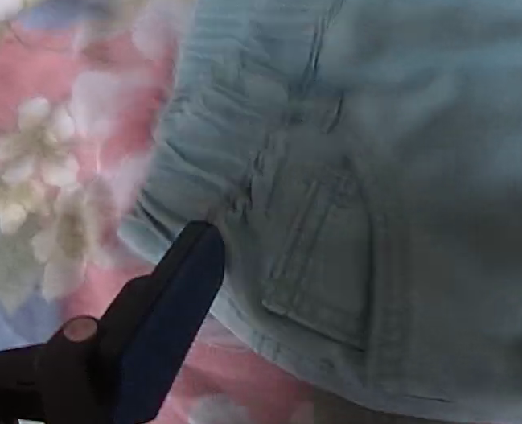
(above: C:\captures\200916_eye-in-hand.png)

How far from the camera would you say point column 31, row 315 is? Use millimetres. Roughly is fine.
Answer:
Approximately 176 mm.
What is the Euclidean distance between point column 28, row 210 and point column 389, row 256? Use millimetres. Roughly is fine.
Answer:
Approximately 154 mm.
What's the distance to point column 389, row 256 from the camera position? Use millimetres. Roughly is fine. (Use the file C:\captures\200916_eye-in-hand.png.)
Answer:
Approximately 134 mm.
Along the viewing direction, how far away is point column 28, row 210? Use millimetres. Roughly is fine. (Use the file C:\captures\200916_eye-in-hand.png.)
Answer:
Approximately 201 mm.
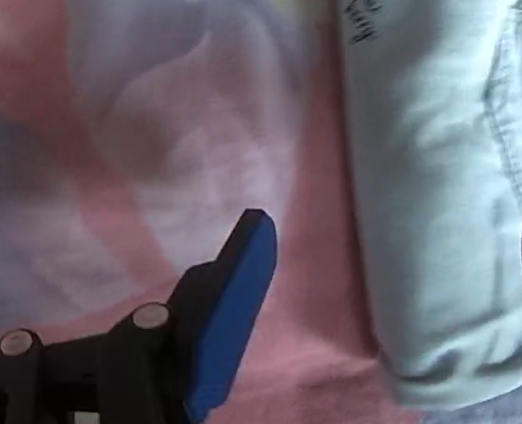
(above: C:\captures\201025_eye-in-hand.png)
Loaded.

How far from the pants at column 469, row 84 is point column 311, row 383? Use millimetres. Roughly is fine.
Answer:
Approximately 113 mm.
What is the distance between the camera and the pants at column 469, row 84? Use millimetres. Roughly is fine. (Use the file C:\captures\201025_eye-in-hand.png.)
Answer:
Approximately 151 mm.
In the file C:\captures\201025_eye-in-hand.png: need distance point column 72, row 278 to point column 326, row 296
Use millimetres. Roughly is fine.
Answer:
Approximately 81 mm.
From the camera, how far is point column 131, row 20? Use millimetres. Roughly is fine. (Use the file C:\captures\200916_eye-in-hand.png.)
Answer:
Approximately 213 mm.
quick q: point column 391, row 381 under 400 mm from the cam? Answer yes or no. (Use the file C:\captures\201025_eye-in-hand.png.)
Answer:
Yes.
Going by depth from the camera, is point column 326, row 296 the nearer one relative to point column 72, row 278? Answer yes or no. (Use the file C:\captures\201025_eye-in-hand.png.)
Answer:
No.
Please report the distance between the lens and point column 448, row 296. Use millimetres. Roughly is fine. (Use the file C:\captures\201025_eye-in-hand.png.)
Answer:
Approximately 143 mm.
